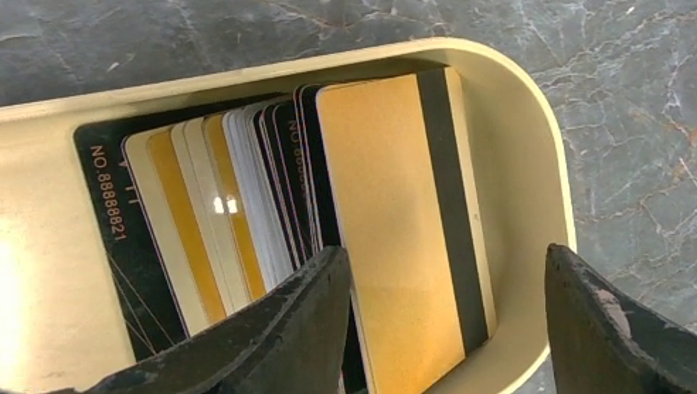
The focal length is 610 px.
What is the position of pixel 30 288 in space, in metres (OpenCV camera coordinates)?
(-0.078, 0.023, 0.168)

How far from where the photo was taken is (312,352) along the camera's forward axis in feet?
0.36

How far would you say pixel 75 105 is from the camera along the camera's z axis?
0.14 meters

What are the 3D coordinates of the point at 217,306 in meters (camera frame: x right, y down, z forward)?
(-0.032, 0.027, 0.160)

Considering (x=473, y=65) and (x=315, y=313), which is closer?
(x=315, y=313)

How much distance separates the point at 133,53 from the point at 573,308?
5.07 inches

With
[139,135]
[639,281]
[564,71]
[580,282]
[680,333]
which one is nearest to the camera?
[680,333]

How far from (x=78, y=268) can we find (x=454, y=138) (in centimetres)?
10.4

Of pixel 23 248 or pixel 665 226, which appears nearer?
pixel 23 248

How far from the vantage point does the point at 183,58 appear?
17.4 cm

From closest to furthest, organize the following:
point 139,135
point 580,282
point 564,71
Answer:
point 580,282
point 139,135
point 564,71

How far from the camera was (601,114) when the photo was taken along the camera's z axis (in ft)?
0.72

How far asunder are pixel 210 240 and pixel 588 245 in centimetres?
14.4

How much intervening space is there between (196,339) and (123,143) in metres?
0.08

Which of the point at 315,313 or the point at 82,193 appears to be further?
the point at 82,193

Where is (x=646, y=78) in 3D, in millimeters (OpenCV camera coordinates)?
(118, -47, 226)

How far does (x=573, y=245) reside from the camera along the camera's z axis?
17.7 centimetres

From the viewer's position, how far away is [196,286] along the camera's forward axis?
0.16 m

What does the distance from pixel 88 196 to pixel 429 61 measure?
9.5 cm

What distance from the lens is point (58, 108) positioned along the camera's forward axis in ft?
0.44

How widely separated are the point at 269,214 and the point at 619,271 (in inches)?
5.97

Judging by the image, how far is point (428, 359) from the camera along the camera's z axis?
6.82 inches

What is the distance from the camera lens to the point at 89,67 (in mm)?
168
